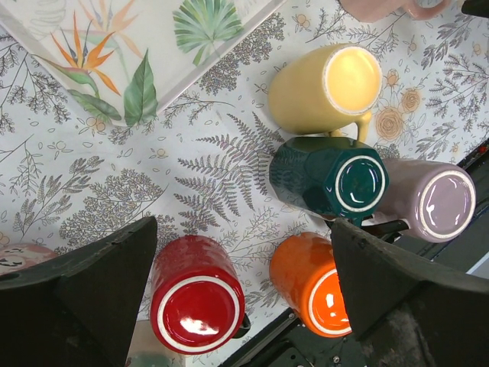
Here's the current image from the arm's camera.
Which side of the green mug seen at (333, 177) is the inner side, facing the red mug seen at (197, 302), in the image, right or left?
left
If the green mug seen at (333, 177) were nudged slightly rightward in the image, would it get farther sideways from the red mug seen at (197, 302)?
yes
